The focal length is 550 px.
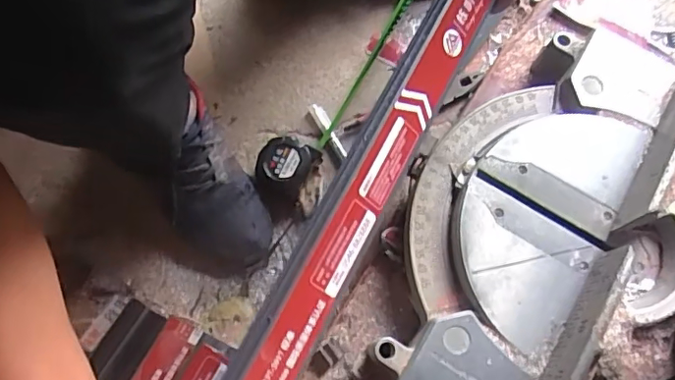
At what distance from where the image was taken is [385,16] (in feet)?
2.461

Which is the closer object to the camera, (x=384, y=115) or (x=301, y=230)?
(x=384, y=115)

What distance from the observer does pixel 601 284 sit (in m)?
0.504

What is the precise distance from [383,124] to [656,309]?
32.6 cm

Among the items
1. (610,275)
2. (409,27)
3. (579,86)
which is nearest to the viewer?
(610,275)

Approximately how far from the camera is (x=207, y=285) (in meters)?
0.647

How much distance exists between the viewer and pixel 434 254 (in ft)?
1.875

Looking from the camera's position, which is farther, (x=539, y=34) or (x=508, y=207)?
(x=539, y=34)

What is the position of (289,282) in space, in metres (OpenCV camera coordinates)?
(-0.034, 0.066, 0.390)

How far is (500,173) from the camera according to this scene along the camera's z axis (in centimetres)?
58.4

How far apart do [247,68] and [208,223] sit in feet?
0.763

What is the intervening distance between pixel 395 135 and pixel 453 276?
200 mm

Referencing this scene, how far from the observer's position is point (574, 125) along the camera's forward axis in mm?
613

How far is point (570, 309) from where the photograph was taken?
1.753ft

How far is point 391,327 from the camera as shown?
598 millimetres

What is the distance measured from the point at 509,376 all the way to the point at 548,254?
0.127 metres

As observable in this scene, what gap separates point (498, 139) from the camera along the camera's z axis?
0.597 metres

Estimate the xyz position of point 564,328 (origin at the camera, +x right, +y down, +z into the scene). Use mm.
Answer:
(219, 134, 527)

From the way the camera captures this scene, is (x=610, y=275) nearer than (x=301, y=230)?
Yes

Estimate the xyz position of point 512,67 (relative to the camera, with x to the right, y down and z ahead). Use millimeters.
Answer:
(225, -158, 703)

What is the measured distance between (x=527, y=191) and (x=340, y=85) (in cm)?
28.3

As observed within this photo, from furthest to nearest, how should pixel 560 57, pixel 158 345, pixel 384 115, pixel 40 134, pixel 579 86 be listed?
pixel 560 57, pixel 579 86, pixel 158 345, pixel 384 115, pixel 40 134

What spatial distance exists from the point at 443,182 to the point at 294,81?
0.261 metres
